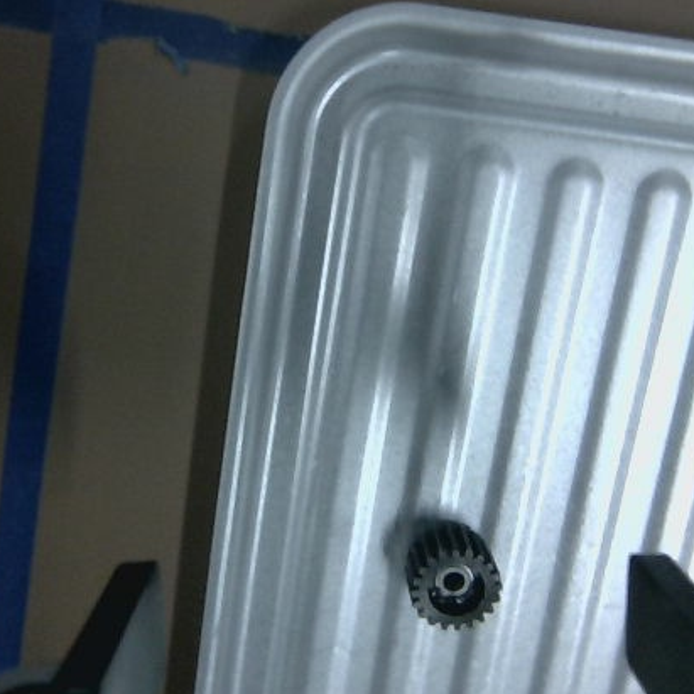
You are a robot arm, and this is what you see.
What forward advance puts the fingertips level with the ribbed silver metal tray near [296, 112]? About 15 millimetres.
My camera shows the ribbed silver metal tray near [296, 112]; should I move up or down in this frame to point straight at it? Up.
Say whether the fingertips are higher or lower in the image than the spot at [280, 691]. Higher.
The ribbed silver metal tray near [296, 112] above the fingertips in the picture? Yes.
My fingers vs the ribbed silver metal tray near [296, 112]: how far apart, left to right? 20 millimetres to the left.
